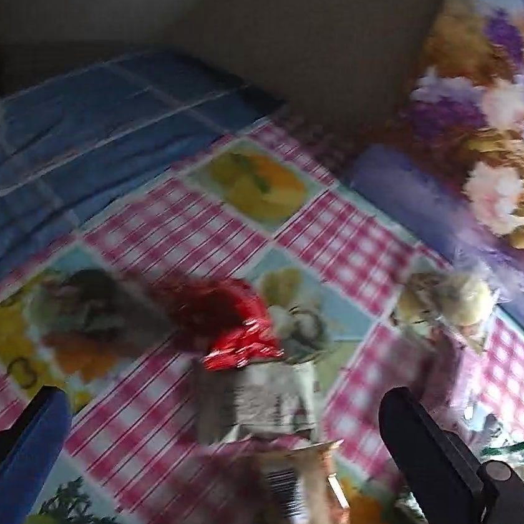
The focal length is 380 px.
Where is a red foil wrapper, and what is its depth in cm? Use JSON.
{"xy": [225, 311], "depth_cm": 25.4}
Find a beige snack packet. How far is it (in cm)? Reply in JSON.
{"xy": [305, 505], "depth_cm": 19.2}
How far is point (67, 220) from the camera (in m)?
0.330
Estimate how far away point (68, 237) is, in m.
0.319
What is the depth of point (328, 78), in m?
0.474
